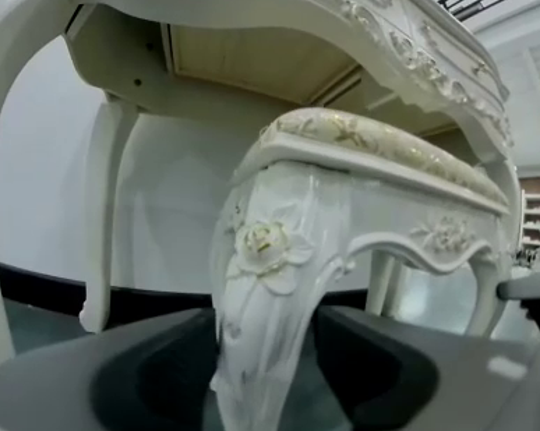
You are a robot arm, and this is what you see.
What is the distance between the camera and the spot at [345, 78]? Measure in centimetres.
approx. 33.9cm
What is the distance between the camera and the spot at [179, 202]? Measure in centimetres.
approx. 49.4cm
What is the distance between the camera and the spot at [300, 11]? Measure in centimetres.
approx. 14.4cm
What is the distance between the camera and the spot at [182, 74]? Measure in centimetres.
approx. 37.9cm
